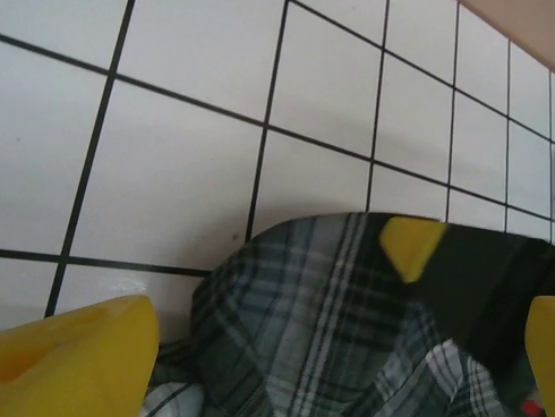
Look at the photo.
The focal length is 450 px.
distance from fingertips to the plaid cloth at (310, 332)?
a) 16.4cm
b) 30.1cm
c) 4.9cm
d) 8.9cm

a

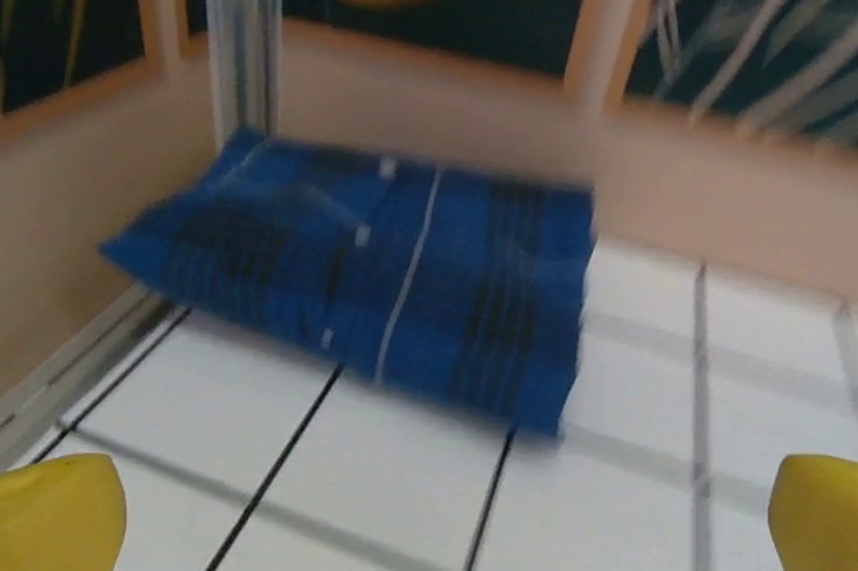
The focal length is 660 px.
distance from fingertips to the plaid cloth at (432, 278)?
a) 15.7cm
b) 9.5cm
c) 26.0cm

c

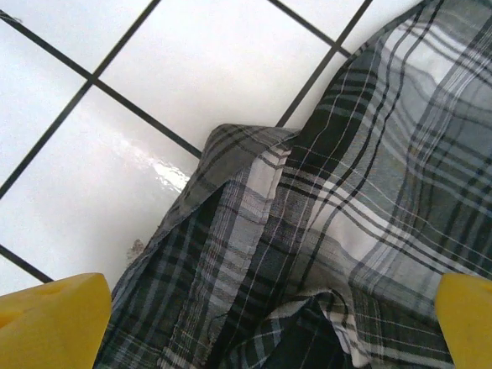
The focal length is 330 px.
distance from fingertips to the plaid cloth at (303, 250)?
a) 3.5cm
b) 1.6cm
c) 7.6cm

c

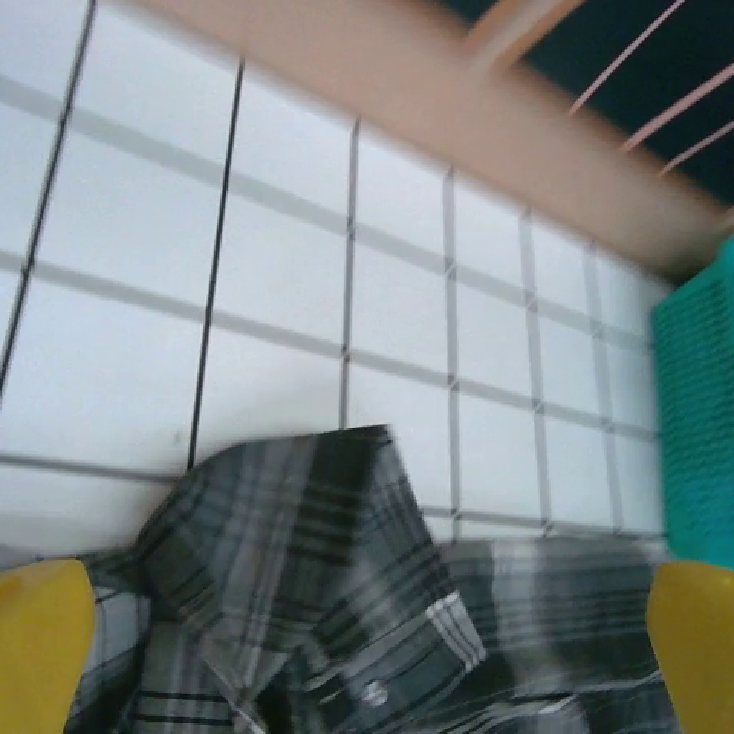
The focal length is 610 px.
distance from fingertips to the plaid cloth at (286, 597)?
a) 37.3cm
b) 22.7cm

b

